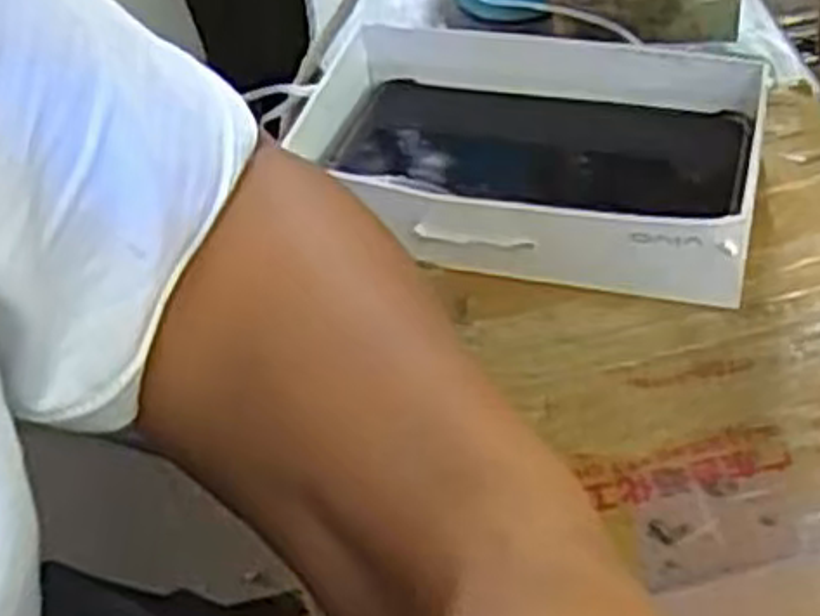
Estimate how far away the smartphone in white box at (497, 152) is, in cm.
48.7
